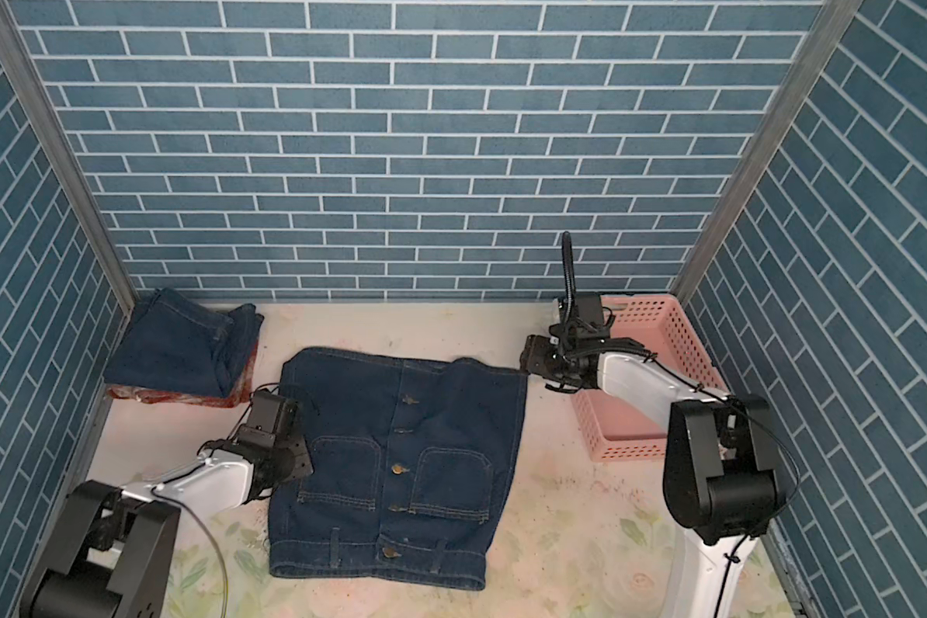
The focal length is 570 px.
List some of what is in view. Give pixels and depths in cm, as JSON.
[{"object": "red plaid skirt", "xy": [228, 401], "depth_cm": 105.1}, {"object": "blue denim skirt", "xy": [171, 343], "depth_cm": 106.0}]
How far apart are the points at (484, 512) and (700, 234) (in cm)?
72.6
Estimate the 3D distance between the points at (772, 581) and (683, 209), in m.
0.670
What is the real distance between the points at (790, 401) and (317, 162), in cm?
89.2
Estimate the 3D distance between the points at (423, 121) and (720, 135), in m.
0.514
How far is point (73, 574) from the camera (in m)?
0.468
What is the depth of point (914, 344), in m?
0.716
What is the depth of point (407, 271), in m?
1.220
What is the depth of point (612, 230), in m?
1.140
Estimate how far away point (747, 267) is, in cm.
105.2
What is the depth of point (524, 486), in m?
0.968
